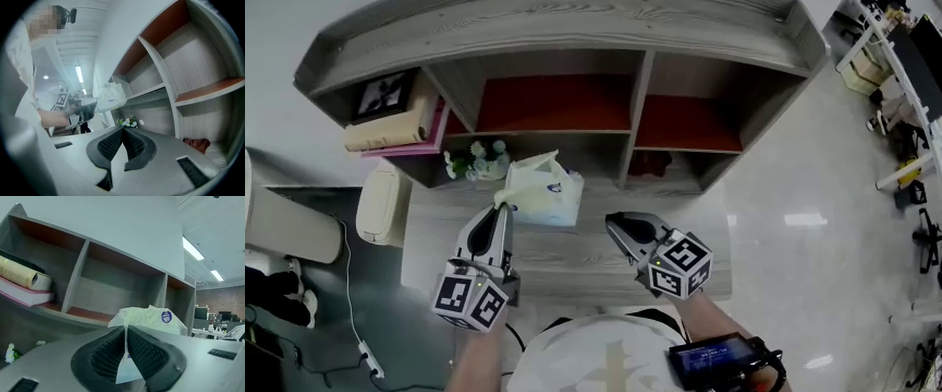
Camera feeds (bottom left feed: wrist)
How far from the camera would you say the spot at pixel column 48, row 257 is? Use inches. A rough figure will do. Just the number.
11

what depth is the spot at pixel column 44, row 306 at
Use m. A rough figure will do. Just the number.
0.20

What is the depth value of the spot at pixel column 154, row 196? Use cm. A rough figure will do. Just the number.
55

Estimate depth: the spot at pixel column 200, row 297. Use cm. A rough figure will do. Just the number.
436

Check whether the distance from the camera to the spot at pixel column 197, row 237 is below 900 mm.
Nope

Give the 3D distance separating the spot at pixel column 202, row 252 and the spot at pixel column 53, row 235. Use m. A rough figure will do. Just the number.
3.19

